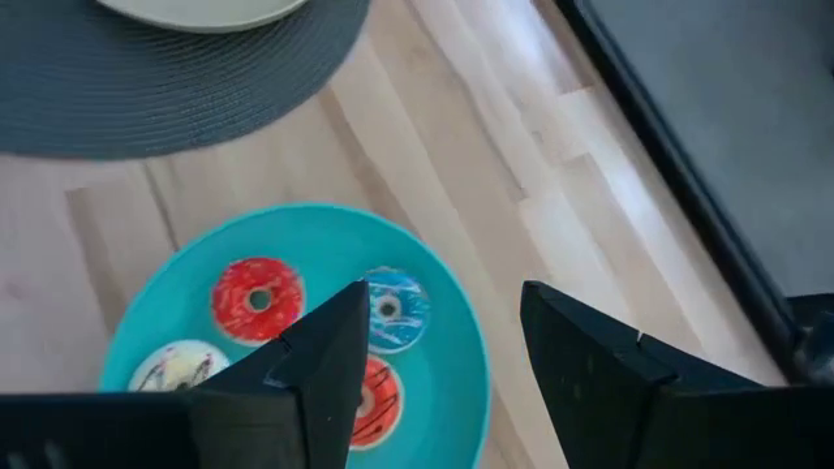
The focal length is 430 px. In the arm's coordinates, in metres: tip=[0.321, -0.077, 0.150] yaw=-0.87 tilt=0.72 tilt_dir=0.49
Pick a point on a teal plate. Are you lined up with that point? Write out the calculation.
Teal plate: pixel (331, 240)
Going straight down, the gripper lands at: (386, 348)
Error right in the image ≈ -0.034 m
Error up in the image ≈ 0.063 m
Image right, in the arm's axes = (cos(yaw), sin(yaw)) = (cos(-0.87), sin(-0.87)) = (0.645, -0.764)
Image up, in the arm's axes = (-sin(yaw), cos(yaw)) = (0.764, 0.645)
Move = error right × image right + error up × image up = -0.034 × (0.645, -0.764) + 0.063 × (0.764, 0.645) = (0.026, 0.067) m
Goal = tip + move = (0.321, -0.077) + (0.026, 0.067) = (0.347, -0.010) m
Distance to move = √(0.026² + 0.067²) = 0.072 m
Lined up (within 0.02 m)? 0.072 ≥ 0.02, so no
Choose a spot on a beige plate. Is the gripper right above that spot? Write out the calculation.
Beige plate: pixel (184, 18)
Going straight down, the gripper lands at: (386, 348)
Error right in the image ≈ -0.139 m
Error up in the image ≈ 0.203 m
Image right, in the arm's axes = (cos(yaw), sin(yaw)) = (cos(-0.87), sin(-0.87)) = (0.645, -0.764)
Image up, in the arm's axes = (-sin(yaw), cos(yaw)) = (0.764, 0.645)
Move = error right × image right + error up × image up = -0.139 × (0.645, -0.764) + 0.203 × (0.764, 0.645) = (0.065, 0.237) m
Goal = tip + move = (0.321, -0.077) + (0.065, 0.237) = (0.386, 0.160) m
Distance to move = √(0.065² + 0.237²) = 0.246 m
Lined up (within 0.02 m)? 0.246 ≥ 0.02, so no
